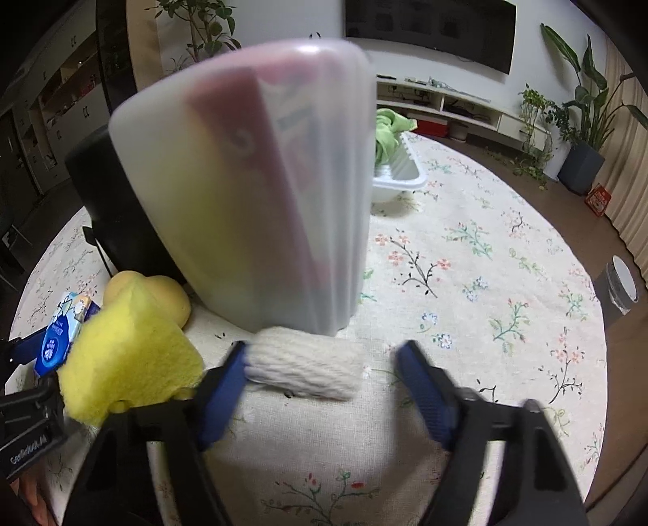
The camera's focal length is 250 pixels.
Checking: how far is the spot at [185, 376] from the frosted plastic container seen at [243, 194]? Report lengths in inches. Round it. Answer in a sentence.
The actual distance between the spot at [185, 376] and the frosted plastic container seen at [243, 194] is close to 4 inches.
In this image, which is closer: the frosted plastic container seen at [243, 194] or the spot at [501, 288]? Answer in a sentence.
From the camera's viewpoint, the closer of the frosted plastic container seen at [243, 194] and the spot at [501, 288] is the frosted plastic container seen at [243, 194].
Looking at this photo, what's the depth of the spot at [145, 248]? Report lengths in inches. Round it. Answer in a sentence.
The camera is separated from the spot at [145, 248] by 5 inches.
